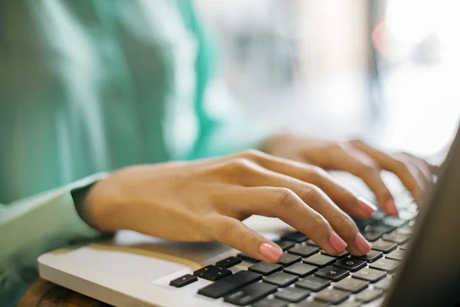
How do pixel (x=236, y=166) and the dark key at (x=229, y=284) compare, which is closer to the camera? dark key at (x=229, y=284)
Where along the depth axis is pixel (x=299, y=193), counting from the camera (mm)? 492
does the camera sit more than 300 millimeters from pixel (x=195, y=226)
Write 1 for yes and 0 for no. 1
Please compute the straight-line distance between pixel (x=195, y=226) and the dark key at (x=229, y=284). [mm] 77
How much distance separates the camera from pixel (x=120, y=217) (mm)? 526
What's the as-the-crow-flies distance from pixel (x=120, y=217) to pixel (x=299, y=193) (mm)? 126
